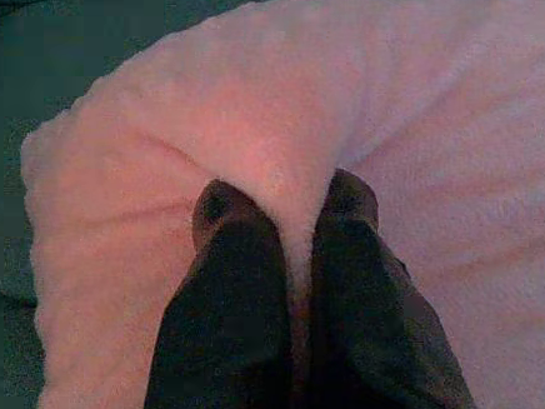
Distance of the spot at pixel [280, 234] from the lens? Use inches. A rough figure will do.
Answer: Approx. 3 in.
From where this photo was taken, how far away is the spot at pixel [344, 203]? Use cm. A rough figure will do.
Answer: Approx. 8 cm.
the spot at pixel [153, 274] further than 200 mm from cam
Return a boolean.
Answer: False
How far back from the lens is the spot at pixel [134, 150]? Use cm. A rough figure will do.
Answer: Approx. 12 cm.
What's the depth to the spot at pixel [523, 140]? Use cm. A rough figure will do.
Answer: Approx. 12 cm.
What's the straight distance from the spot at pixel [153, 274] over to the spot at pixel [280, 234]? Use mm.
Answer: Approx. 42 mm.
